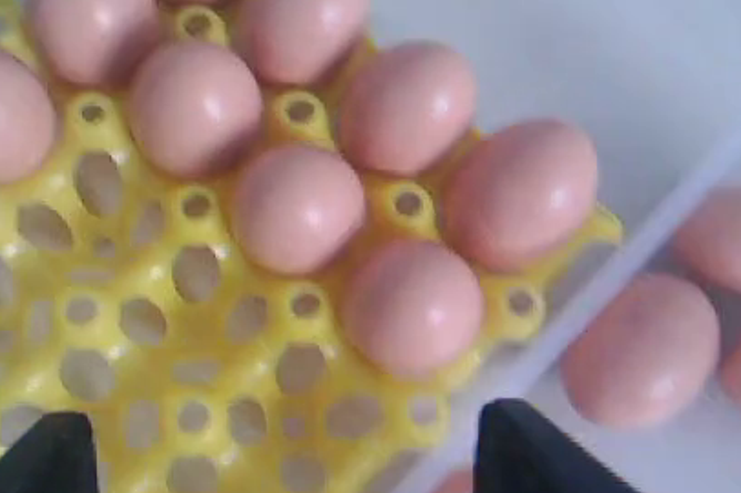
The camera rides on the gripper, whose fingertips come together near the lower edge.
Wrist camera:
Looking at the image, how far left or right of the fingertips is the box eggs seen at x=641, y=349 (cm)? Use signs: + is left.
-11.4
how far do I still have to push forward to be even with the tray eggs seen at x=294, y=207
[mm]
146
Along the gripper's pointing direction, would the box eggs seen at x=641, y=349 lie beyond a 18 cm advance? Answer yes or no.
no
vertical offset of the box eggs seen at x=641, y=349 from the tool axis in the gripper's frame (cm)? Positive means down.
6.1
